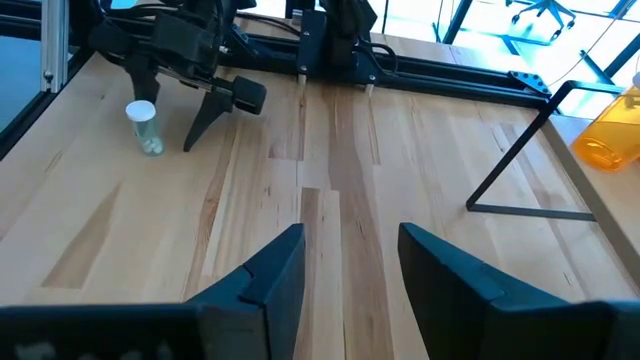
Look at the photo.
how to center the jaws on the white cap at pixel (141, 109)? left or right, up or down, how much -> 202 millimeters left; 9 millimeters up.
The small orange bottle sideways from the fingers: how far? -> 199 millimeters right.
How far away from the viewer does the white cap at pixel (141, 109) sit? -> Roughly 330 millimeters.
